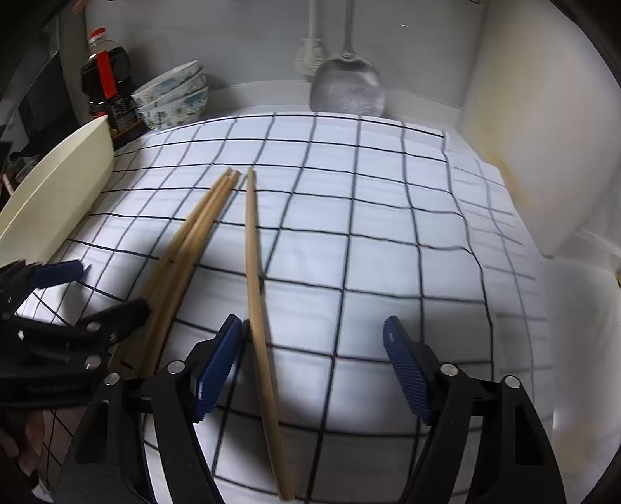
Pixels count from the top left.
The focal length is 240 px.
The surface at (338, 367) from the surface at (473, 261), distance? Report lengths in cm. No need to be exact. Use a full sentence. The estimated distance from the surface at (473, 261) to the surface at (338, 367) is 12cm.
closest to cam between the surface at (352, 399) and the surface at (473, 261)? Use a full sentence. For the surface at (352, 399) versus the surface at (473, 261), closer to the camera is the surface at (352, 399).
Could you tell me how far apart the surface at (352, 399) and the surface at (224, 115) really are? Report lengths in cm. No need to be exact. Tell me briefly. Straight-line distance, the surface at (352, 399) to the surface at (224, 115): 40cm.
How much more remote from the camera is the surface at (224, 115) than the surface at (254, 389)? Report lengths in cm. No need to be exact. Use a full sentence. The surface at (224, 115) is more remote from the camera than the surface at (254, 389) by 20cm.
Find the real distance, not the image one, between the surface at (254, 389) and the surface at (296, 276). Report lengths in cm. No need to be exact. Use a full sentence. The surface at (296, 276) lies at a distance from the surface at (254, 389) of about 7cm.
